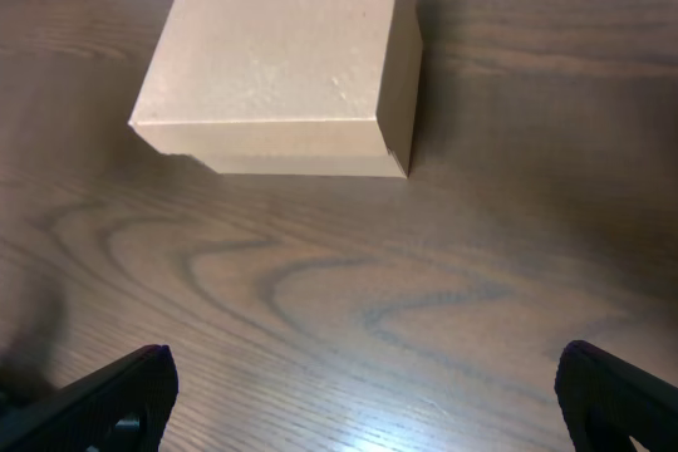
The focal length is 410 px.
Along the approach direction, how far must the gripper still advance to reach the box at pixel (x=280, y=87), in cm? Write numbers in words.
Twenty-one centimetres
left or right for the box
Left
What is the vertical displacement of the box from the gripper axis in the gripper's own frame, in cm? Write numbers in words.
Up: four centimetres
